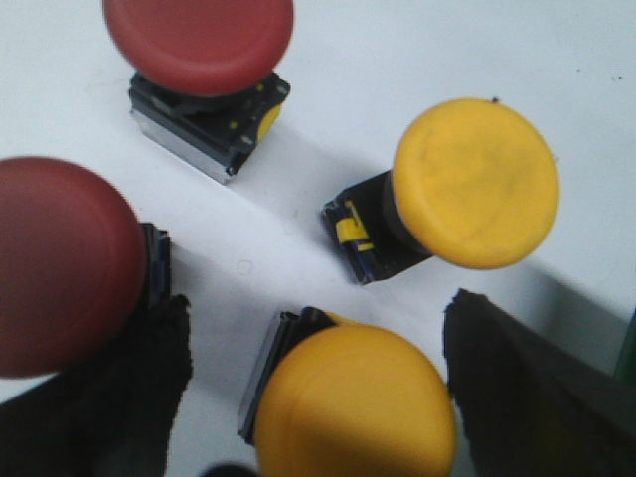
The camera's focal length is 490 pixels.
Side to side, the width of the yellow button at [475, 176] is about 3.7 centimetres.
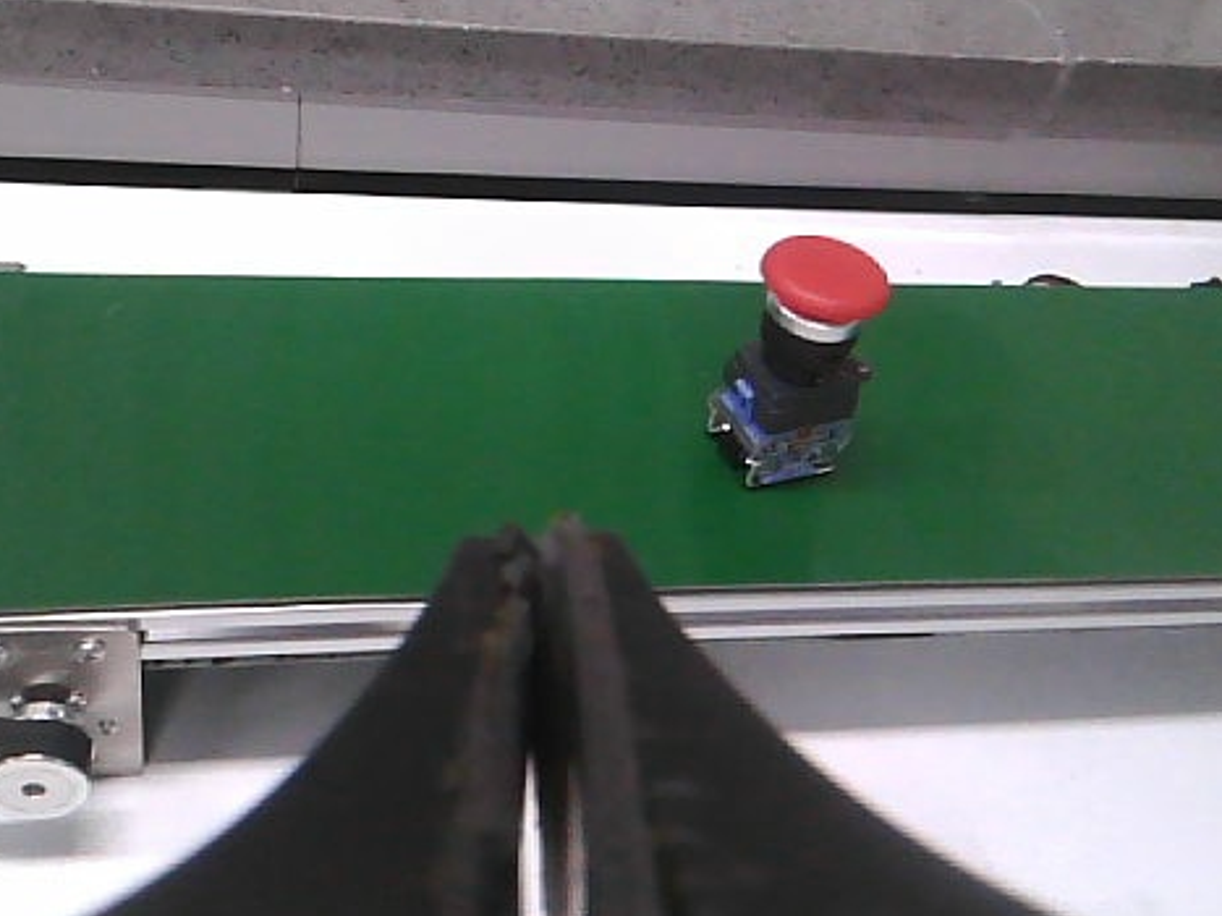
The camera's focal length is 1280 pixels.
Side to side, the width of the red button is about 3.5 centimetres.
